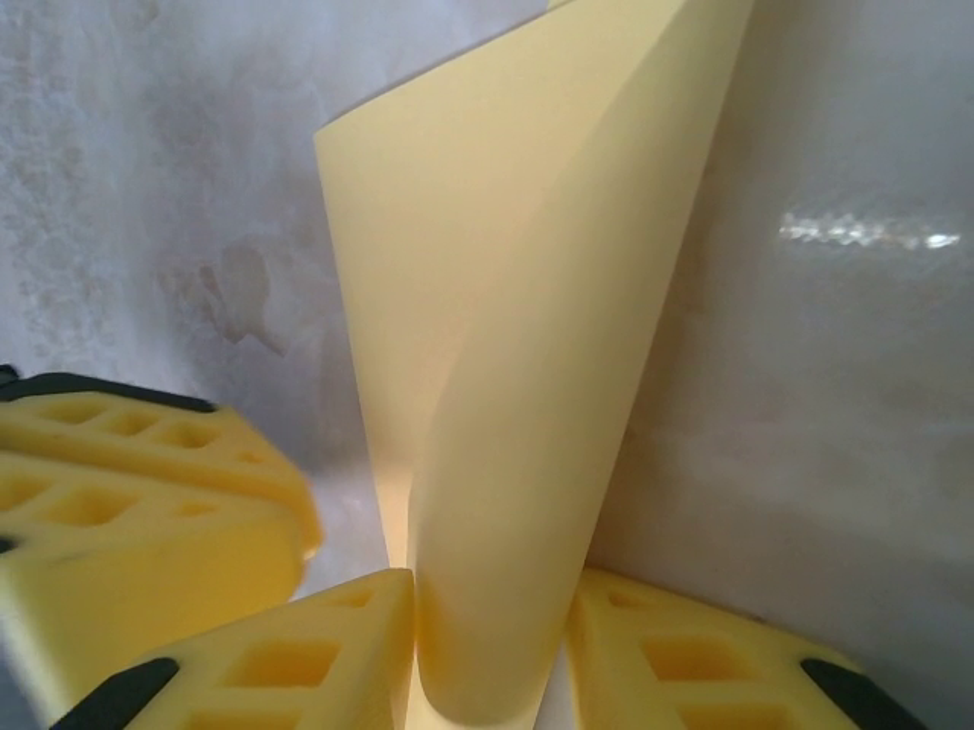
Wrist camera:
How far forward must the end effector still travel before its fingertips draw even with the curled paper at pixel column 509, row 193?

The curled paper at pixel column 509, row 193 is 0.015 m ahead.

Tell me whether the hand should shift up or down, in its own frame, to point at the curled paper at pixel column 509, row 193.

You'd move up.

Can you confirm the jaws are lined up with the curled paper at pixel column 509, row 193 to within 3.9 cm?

Nope

